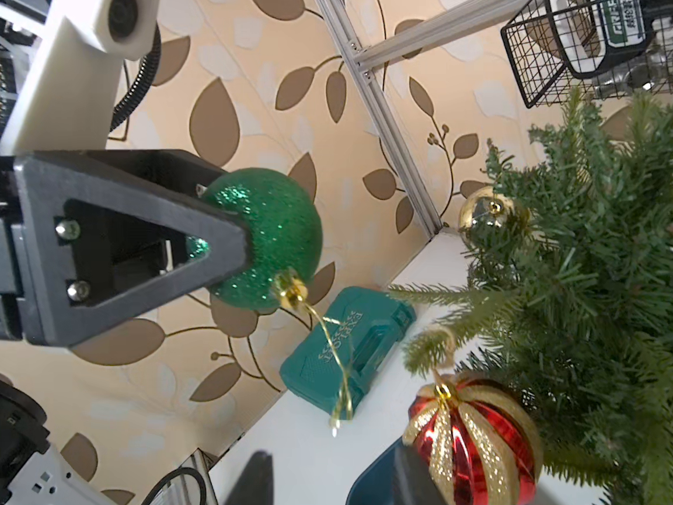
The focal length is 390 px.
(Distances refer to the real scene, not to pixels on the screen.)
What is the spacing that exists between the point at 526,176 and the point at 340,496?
519 millimetres

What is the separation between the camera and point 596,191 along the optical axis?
0.215m

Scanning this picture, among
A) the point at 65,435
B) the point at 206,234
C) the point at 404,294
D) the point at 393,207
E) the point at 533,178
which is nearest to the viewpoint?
the point at 206,234

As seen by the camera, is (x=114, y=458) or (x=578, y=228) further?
(x=114, y=458)

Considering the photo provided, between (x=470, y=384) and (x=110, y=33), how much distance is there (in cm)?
24.0

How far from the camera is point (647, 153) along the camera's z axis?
0.768 ft

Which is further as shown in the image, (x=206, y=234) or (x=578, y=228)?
(x=578, y=228)

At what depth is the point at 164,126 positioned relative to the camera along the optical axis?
0.701 m

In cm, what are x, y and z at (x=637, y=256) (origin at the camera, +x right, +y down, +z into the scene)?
(16.0, 0.2, 21.7)

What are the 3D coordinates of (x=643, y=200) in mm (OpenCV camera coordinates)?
(168, -27, 222)

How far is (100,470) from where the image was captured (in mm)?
742

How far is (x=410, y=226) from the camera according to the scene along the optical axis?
1.035m

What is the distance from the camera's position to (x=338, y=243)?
928mm

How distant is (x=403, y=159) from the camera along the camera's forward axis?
0.946 metres

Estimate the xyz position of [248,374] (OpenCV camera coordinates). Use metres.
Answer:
(-0.196, 0.251, 0.861)

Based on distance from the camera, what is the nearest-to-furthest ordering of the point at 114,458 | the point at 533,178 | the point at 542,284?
the point at 542,284
the point at 533,178
the point at 114,458

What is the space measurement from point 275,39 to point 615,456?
2.615 feet

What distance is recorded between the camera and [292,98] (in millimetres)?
810

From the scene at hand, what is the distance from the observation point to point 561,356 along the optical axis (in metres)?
0.271

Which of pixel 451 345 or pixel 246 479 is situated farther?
pixel 451 345

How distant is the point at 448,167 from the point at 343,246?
28.7 centimetres

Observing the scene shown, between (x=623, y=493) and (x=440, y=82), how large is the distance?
2.196 feet

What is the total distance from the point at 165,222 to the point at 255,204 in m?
0.034
